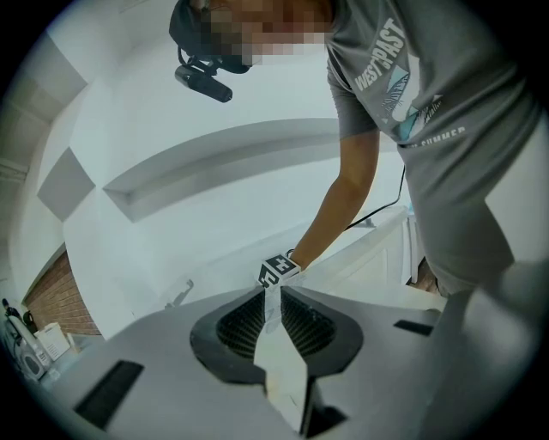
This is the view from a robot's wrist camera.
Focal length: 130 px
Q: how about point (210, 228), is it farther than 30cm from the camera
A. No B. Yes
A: B
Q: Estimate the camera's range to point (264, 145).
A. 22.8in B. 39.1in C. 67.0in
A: A
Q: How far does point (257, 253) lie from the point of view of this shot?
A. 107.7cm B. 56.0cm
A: B
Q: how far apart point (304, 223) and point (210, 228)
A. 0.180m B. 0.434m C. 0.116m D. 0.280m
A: B
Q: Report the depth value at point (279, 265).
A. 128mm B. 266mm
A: B
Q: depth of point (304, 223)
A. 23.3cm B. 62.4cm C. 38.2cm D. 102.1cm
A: B
